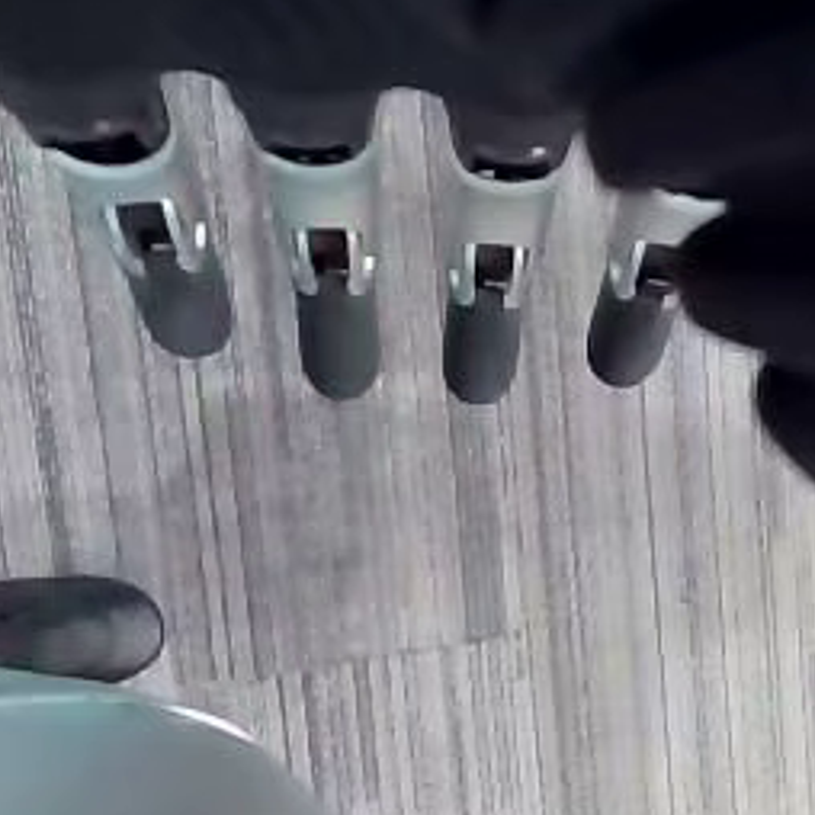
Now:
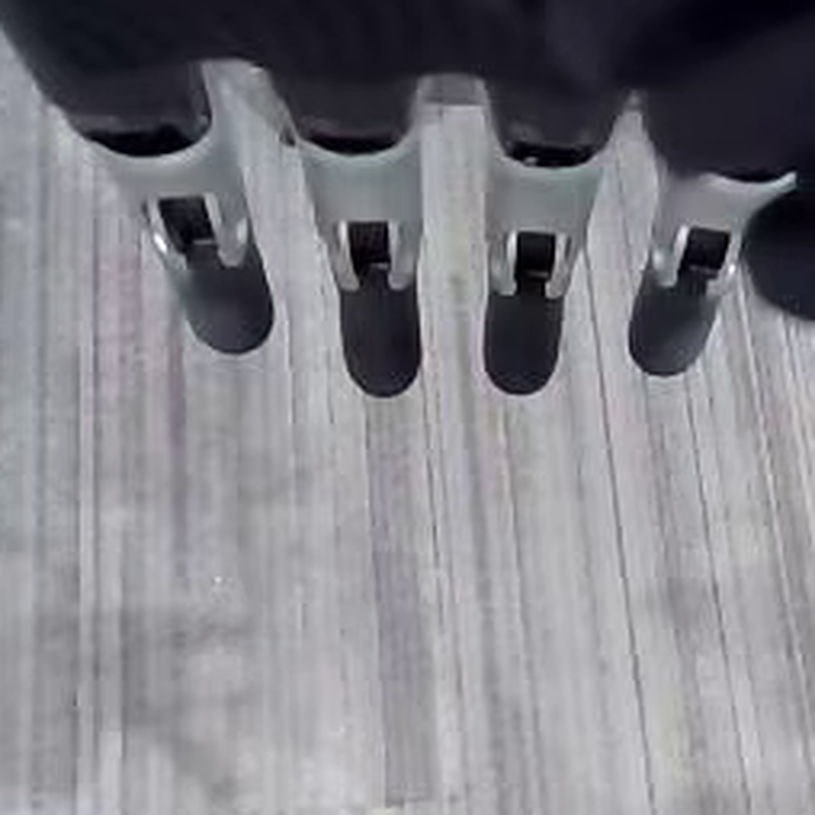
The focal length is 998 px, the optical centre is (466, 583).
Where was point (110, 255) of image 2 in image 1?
hidden
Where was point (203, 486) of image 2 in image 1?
hidden
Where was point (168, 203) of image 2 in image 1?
on the gripper
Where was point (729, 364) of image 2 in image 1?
hidden
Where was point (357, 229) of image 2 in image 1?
on the gripper
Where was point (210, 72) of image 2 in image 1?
on the gripper
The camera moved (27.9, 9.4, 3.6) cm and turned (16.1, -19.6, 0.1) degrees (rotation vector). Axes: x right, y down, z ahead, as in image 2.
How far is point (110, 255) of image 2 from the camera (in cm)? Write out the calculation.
Same point in image 1: hidden, so can't triangulate
Estimated depth ~ 64.7 cm
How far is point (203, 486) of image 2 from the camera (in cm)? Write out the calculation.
Same point in image 1: hidden, so can't triangulate
Estimated depth ~ 61.0 cm
